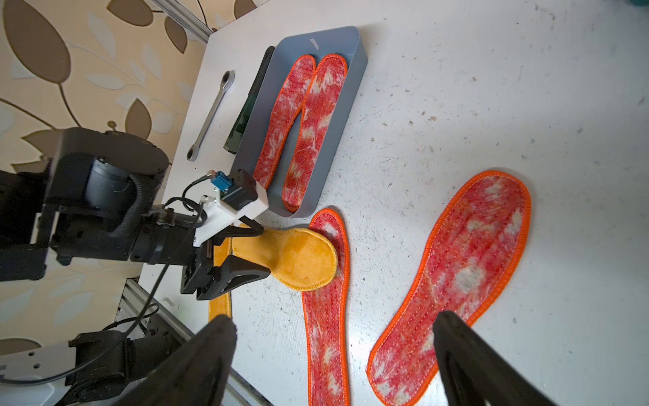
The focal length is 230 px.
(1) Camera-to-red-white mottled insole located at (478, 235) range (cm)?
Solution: ~21.5 centimetres
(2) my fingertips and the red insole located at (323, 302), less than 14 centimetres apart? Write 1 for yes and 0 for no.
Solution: 0
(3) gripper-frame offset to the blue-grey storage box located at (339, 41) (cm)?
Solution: 1.1 centimetres right, then 13.4 centimetres up, then 35.2 centimetres forward
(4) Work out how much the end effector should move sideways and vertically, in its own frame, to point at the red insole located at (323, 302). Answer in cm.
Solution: 1.0 centimetres left, then 15.2 centimetres down
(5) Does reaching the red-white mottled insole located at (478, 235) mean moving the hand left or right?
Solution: right
